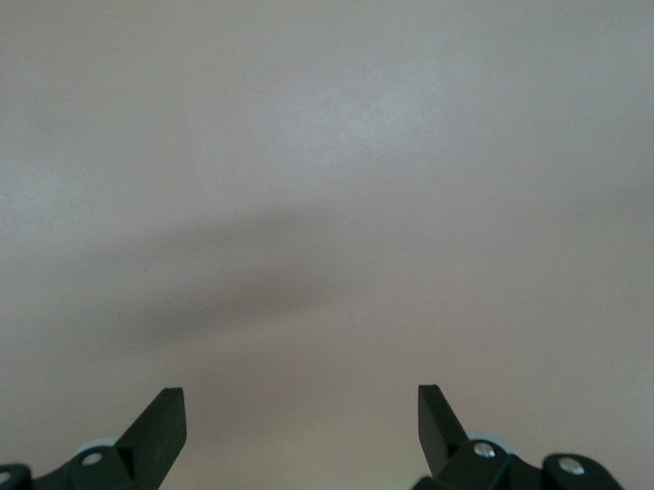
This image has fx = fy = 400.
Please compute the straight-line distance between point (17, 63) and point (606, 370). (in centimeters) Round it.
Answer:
approximately 95 centimeters
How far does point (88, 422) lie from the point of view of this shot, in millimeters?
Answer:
approximately 599 millimeters
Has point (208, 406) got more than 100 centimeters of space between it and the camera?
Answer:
no
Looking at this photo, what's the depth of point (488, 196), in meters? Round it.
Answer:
approximately 0.56 meters
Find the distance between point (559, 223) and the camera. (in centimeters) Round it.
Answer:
approximately 58 centimeters
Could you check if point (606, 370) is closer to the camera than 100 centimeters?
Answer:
yes
